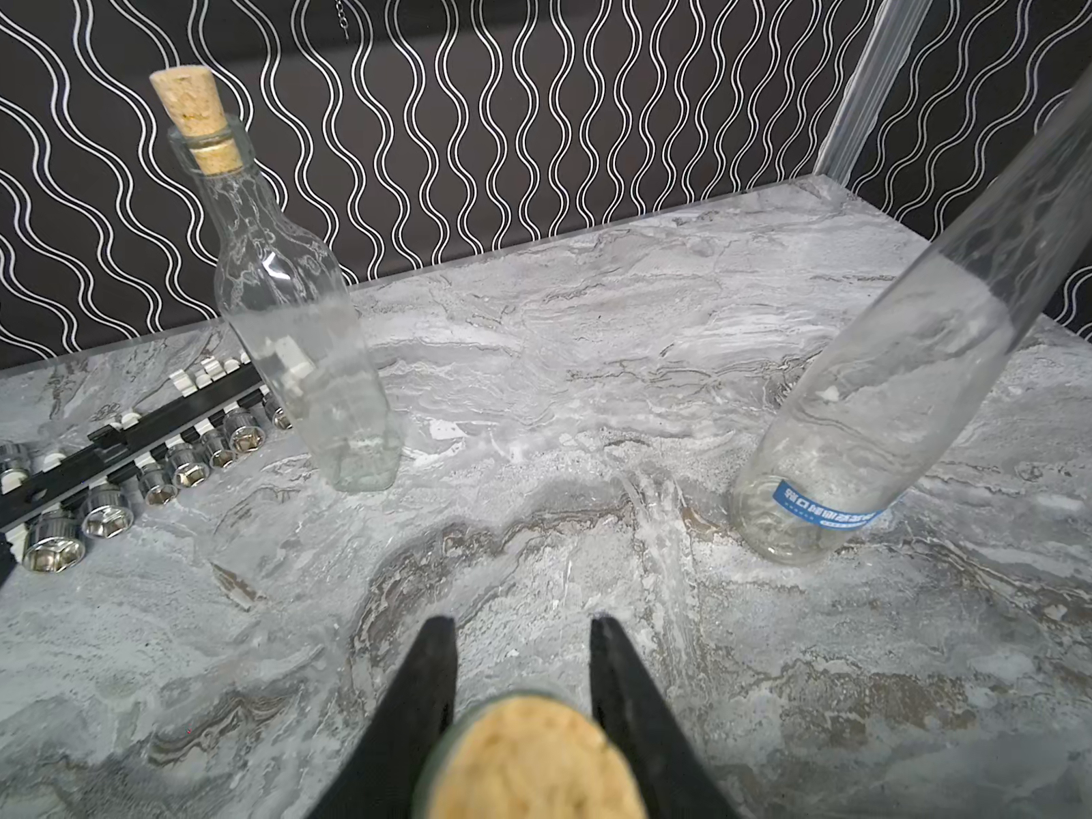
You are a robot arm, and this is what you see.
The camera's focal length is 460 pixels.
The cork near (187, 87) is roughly 0.8 inches across.
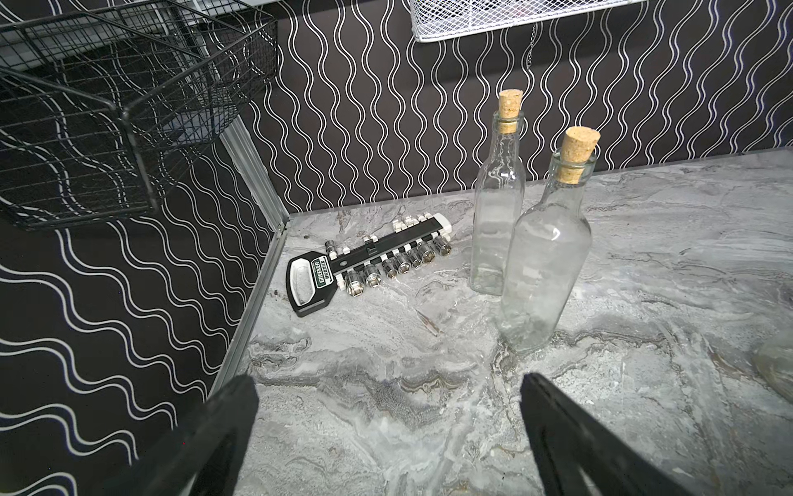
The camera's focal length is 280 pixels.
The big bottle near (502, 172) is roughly 2.2 inches across.
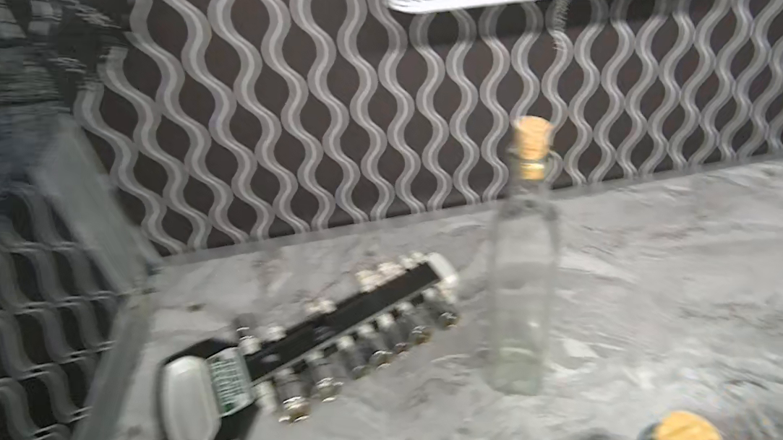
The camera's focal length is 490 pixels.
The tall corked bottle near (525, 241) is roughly 2.0 inches across.
